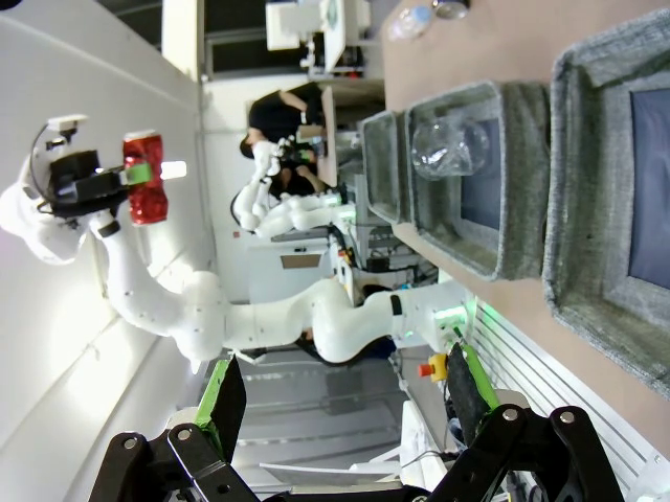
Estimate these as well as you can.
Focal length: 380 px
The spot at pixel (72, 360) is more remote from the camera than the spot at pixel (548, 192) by 5.3ft.
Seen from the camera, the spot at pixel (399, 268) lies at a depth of 8.4ft.
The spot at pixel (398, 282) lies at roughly 9.0ft from the camera.
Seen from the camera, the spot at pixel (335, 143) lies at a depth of 7.4ft.
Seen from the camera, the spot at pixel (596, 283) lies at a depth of 1.0ft.
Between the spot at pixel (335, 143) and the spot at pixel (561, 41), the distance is 6.7ft.
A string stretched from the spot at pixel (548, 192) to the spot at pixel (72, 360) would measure 8.5ft.
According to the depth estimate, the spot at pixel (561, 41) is 1.0ft from the camera.
